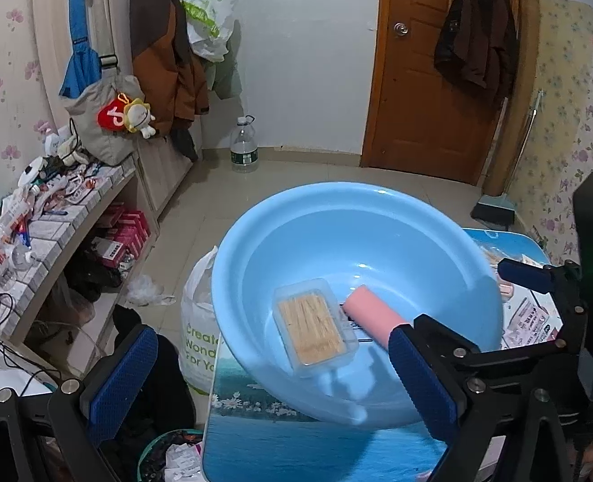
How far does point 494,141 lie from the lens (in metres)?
1.402

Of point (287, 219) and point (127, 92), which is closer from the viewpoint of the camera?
point (287, 219)

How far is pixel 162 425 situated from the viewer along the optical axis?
0.509 m

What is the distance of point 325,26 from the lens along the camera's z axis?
1.103 m

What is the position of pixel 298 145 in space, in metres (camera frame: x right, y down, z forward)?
(0.022, -0.583, 1.616)

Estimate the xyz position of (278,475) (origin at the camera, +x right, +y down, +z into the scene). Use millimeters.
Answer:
(-10, 193, 166)

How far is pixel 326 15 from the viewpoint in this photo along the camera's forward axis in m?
1.058

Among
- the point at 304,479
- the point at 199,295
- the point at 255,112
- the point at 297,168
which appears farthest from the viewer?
the point at 297,168

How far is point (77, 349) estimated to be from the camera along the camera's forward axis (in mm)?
649

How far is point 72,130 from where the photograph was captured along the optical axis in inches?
26.78

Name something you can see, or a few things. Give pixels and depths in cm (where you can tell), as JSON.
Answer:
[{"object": "wooden door", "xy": [422, 76], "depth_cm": 123.3}, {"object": "tiled shelf", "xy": [62, 220], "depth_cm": 56.9}, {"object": "water jug", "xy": [244, 148]}, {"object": "shopping bag", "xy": [206, 18], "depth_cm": 68.2}]

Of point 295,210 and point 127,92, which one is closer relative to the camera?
point 295,210

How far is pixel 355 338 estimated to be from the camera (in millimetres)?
264

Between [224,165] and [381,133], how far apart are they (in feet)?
3.183

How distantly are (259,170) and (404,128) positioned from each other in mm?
912

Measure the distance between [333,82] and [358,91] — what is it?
15.3 cm

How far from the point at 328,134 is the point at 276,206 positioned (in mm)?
1431

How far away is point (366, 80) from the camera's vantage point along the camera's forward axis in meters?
1.307
